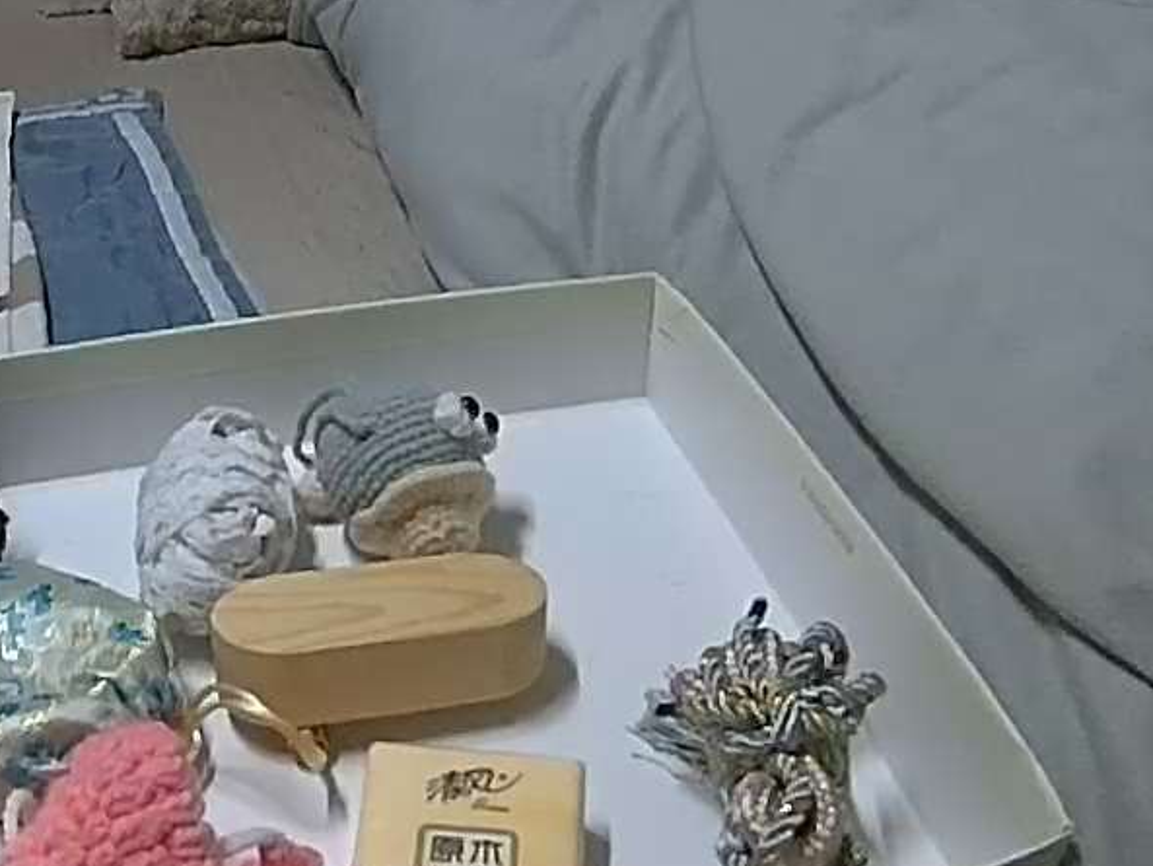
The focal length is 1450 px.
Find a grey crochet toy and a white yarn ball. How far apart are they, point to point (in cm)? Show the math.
Grey crochet toy: pixel (387, 466), depth ≈ 42.3 cm
White yarn ball: pixel (214, 518), depth ≈ 40.6 cm
Offset across the image ≈ 5.2 cm
Depth offset = 42.3 − 40.6 = 1.7 cm
Total distance = √(offset across the image² + depth offset²) = √(5.2² + 1.7²) = 5.5 cm
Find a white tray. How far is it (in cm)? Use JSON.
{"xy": [658, 491], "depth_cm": 48.0}
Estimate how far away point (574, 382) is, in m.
0.514
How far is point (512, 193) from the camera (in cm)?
58.0
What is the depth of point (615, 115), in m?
0.552
